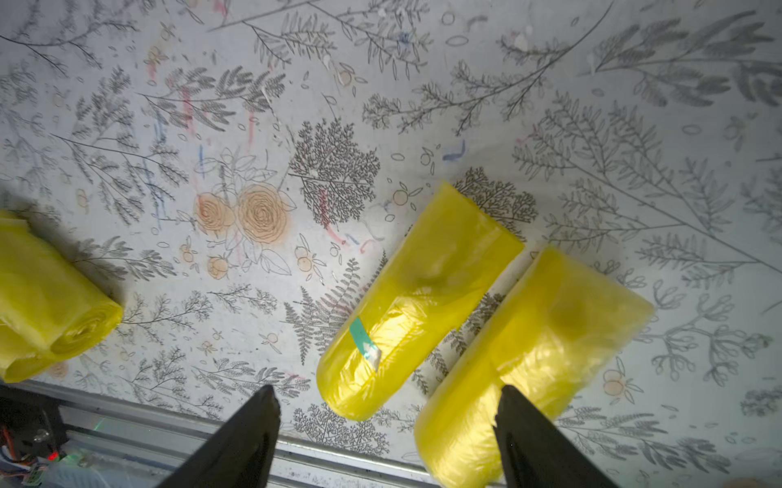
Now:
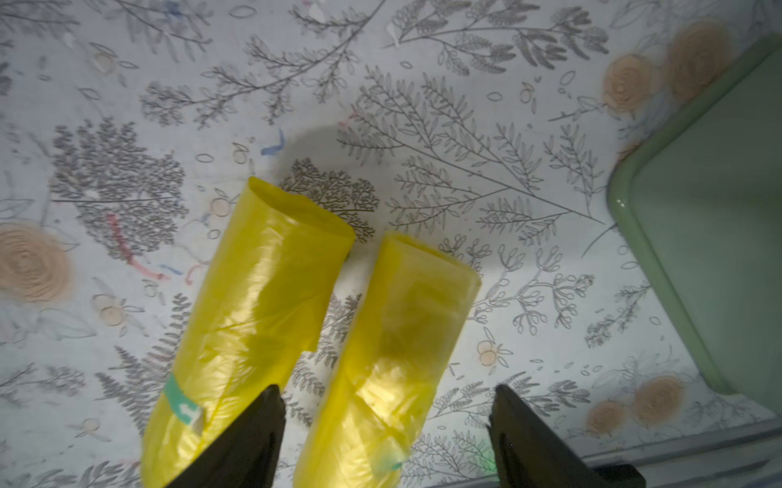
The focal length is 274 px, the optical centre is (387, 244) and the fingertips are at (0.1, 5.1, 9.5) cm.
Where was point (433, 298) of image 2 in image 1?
[601, 316]
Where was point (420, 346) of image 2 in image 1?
[572, 356]
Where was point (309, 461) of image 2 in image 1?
[432, 421]
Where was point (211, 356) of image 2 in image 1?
[397, 313]
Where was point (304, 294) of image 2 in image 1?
[476, 284]
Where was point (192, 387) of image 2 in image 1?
[376, 333]
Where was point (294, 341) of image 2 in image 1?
[453, 320]
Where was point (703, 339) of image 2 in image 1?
out of view
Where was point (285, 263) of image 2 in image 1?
[469, 256]
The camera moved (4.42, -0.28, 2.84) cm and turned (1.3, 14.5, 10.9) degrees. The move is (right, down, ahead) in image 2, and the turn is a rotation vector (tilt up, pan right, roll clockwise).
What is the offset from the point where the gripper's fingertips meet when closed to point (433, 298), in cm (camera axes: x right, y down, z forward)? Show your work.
Match in image 1: (601, 316)
Lens distortion: small
Without the rotation = (601, 316) rotated by (-1.3, -14.5, -10.9) degrees = (515, 282)
Disparity in x = 515 − 433 = 82 px
Pixels from centre = 515 − 387 = 128 px
Depth = (focal length × move right − pixels from centre × move ahead) ÷ disparity = (274 × 4.42 − 128 × 2.84) ÷ 82 = (1211.08 − 363.52) ÷ 82 = 847.56 ÷ 82 = 10.3 cm
Right of the camera = (x − centre x) × depth ÷ focal length = (433 − 387) × 10.3 ÷ 274 = 1.7 cm
Down from the camera = (y − centre y) × depth ÷ focal length = (298 − 244) × 10.3 ÷ 274 = 2.0 cm
From the fingertips = (right, down, depth) − fingertips = (1.7, 2.0, 10.3) − (0.1, 5.1, 9.5) = (1.6, -3.1, 0.8) cm
Between the fingers? no
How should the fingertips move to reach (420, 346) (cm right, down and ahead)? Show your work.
Match in image 1: (572, 356)
Lens distortion: small
Without the rotation = (572, 356) rotated by (-1.3, -14.5, -10.9) degrees = (501, 322)
Disparity in x = 501 − 420 = 81 px
Pixels from centre = 501 − 387 = 114 px
Depth = (focal length × move right − pixels from centre × move ahead) ÷ disparity = (274 × 4.42 − 114 × 2.84) ÷ 81 = (1211.08 − 323.76) ÷ 81 = 887.32 ÷ 81 = 11.0 cm
Right of the camera ≈ 1.3 cm
Down from the camera ≈ 3.8 cm
From the fingertips = (right, down, depth) − fingertips = (1.3, 3.8, 11.0) − (0.1, 5.1, 9.5) = (1.2, -1.3, 1.5) cm
Between the fingers? no
